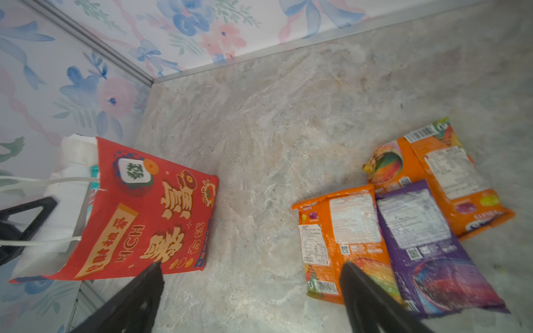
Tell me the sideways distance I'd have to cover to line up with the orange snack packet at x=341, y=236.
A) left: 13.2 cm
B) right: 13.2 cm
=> B) right: 13.2 cm
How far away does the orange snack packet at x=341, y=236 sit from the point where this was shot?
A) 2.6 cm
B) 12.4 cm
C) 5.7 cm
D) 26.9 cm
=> D) 26.9 cm
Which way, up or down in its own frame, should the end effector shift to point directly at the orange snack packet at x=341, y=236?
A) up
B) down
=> B) down
